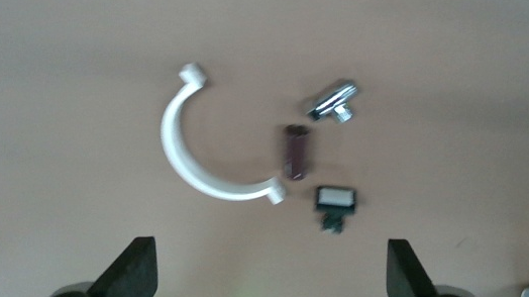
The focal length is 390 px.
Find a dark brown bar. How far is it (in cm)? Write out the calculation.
Pixel: (296, 152)
Edge pixels: (296, 124), (296, 180)
Size in the image = 180 − 124 = 56 px
True size ≈ 6.6 cm
Depth = focal length × true size ÷ size in the image = 390 × 6.6 ÷ 56 = 46.0 cm
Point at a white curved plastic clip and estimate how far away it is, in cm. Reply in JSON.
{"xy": [179, 158], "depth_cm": 48.2}
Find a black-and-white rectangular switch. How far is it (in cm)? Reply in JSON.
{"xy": [335, 199], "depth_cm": 47.5}
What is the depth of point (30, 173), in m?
0.538
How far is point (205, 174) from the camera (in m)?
0.504
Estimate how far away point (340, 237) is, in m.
0.526
